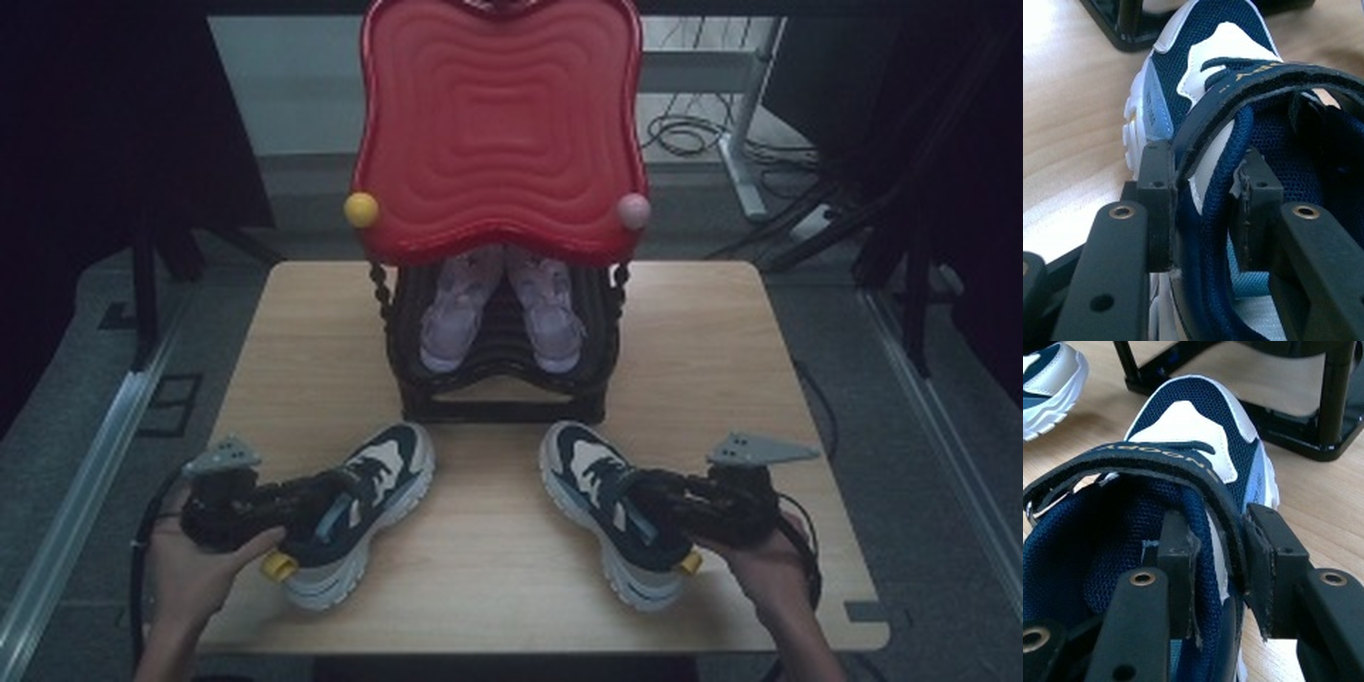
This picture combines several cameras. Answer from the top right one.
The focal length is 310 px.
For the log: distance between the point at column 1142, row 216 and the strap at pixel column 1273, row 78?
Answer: 57 mm.
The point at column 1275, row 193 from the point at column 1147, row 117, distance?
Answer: 82 mm.
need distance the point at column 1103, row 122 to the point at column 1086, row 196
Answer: 57 mm.
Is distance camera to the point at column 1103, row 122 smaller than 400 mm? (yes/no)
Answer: Yes.
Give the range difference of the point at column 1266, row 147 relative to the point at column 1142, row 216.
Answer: 58 mm.
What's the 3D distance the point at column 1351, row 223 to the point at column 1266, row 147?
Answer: 43 mm.
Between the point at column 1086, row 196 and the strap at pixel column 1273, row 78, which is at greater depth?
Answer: The point at column 1086, row 196.
